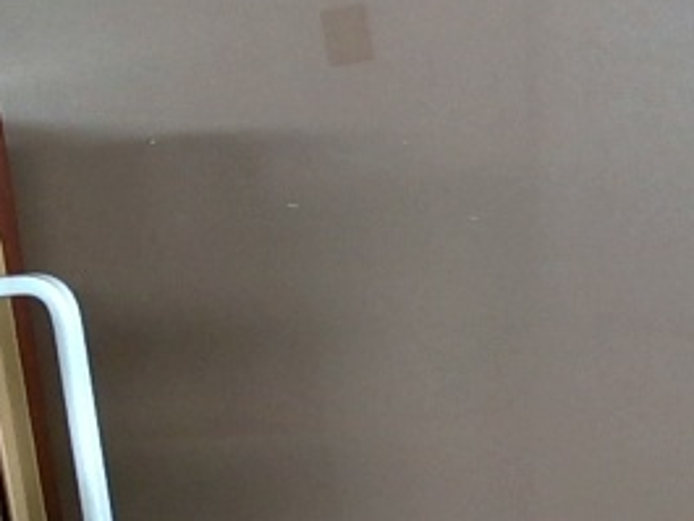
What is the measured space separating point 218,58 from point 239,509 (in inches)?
9.76

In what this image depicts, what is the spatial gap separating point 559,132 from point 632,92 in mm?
43

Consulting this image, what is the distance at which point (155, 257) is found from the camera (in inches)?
21.99

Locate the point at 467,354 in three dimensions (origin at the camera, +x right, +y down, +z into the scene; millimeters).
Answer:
(66, 51, 549)

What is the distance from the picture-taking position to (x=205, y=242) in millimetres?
555

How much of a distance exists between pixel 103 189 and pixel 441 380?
0.687 feet

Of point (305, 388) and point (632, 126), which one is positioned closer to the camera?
point (632, 126)

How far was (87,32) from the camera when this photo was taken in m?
0.547

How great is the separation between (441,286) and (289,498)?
147 mm

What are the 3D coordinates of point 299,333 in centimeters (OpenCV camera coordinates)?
(-2.5, 4.0, 55.6)

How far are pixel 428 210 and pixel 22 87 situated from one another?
226mm

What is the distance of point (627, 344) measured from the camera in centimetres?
53.9

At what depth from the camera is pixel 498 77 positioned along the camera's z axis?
0.528 m

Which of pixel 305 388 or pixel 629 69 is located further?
pixel 305 388

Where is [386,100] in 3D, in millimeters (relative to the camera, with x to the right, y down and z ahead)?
(21, -84, 535)

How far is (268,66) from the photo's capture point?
539mm

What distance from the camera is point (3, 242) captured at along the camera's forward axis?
447 millimetres

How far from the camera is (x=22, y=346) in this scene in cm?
43.3

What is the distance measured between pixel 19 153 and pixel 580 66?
302 mm

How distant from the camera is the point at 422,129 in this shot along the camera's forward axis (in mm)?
536
